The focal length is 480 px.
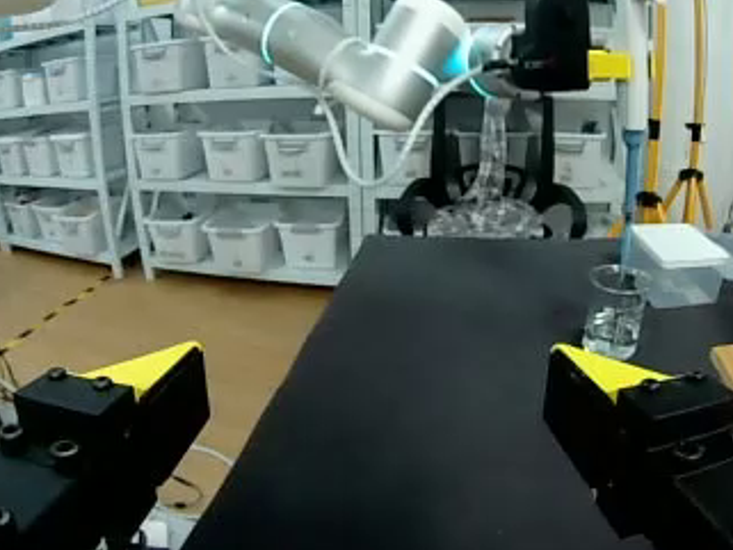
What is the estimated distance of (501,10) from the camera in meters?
1.906

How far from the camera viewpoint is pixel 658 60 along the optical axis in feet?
4.583

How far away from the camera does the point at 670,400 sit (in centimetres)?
7.6

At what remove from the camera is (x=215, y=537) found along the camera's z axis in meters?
0.278

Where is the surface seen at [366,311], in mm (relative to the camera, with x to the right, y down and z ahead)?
(0, 43, 567)

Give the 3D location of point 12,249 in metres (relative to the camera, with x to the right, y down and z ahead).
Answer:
(-2.485, -0.045, 2.735)

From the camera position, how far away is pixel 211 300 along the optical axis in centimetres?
218.5

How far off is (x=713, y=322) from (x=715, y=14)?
226.8 cm

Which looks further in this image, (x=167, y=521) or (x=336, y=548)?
(x=167, y=521)

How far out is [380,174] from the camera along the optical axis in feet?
6.394

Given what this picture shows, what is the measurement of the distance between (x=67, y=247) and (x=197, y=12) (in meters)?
2.311

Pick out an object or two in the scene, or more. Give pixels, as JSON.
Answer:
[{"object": "beaker", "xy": [615, 313]}]

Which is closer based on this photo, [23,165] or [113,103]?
[113,103]

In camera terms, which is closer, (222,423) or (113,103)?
(222,423)

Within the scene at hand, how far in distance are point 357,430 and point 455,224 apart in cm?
128.3

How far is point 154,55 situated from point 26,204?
58.10 inches

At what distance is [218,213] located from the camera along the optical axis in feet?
7.525

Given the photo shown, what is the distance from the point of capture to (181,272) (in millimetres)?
2455
